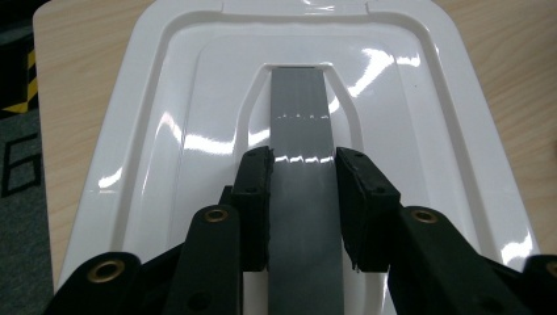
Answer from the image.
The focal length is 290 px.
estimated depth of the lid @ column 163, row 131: 11.4 centimeters
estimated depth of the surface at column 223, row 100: 12.2 centimeters
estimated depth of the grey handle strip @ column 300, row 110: 10.9 centimeters
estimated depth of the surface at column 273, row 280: 8.2 centimeters
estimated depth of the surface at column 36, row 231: 79.6 centimeters
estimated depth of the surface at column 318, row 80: 11.9 centimeters
